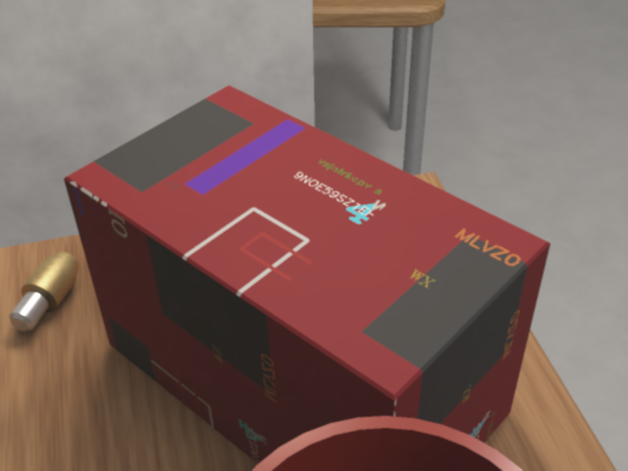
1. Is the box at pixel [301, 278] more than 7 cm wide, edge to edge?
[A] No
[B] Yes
B
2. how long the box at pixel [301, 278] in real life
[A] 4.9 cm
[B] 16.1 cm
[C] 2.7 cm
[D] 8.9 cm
B
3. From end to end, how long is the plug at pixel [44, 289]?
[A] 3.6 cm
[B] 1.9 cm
A
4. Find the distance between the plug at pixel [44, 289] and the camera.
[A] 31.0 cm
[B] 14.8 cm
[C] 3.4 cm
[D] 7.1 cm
A
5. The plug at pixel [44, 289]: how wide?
1.4 cm.
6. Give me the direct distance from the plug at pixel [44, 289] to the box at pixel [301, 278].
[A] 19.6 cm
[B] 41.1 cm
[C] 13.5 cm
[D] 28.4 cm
C
